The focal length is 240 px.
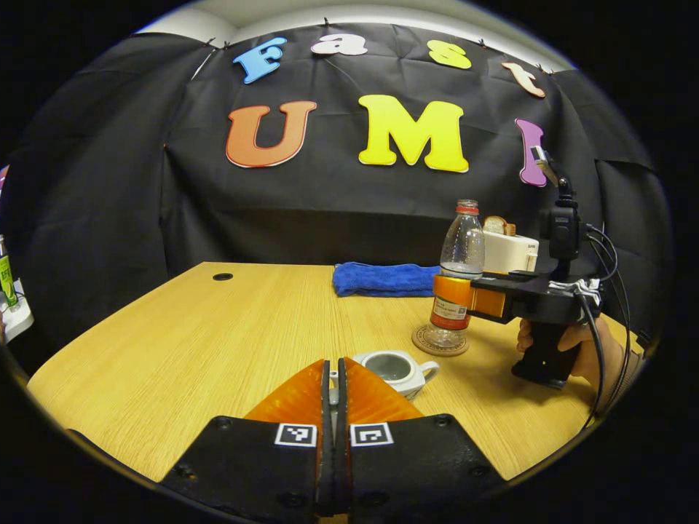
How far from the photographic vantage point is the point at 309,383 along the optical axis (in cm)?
11.3

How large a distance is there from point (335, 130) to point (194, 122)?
0.506 meters

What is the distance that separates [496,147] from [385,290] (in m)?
0.638

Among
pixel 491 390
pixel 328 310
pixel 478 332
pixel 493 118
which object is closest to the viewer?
pixel 491 390

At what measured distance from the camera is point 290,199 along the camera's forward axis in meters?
0.596

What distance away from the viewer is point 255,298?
0.402m

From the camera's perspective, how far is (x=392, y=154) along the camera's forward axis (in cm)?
57.8

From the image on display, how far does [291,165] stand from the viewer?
583mm

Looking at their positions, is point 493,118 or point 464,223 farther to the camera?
point 493,118

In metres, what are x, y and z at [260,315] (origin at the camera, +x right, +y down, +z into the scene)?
(-0.143, 0.098, 0.341)

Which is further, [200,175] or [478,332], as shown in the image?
[200,175]

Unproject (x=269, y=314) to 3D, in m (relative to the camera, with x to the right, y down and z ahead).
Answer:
(-0.129, 0.098, 0.349)

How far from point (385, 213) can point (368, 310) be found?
331 millimetres

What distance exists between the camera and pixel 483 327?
0.323 meters

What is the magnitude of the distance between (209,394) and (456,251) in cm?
31.3

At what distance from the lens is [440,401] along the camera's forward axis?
180mm

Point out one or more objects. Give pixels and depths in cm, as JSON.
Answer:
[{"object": "white teapot", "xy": [393, 367], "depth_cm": 18.9}, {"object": "wooden table", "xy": [222, 342], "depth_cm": 25.2}, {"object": "bottle", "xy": [457, 269], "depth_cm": 23.9}]

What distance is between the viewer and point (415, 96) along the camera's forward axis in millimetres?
531
